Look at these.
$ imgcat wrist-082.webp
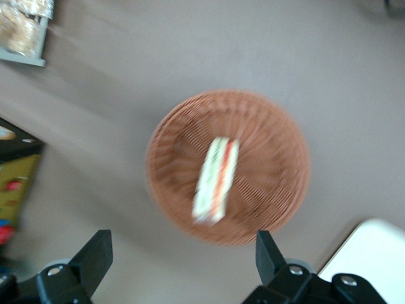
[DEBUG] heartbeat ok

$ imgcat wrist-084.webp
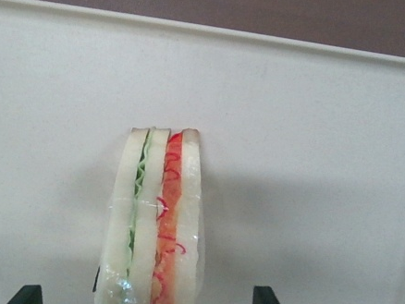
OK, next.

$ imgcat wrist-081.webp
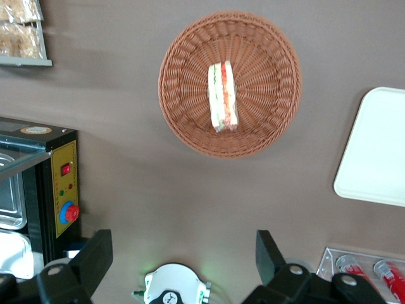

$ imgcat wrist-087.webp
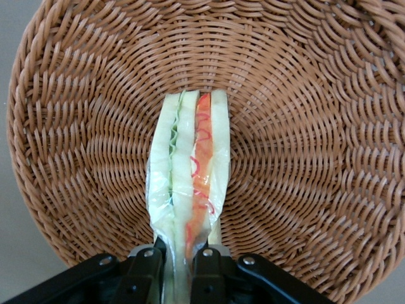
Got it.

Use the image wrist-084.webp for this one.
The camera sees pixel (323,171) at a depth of 258 mm.
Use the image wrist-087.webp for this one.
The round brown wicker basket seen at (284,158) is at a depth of 198 mm.
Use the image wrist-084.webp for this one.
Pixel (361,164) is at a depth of 260 mm.
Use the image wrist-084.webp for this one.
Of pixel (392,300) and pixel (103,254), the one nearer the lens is pixel (103,254).
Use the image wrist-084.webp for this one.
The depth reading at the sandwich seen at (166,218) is 198 mm.
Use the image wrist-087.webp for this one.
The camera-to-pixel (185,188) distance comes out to 142 mm.
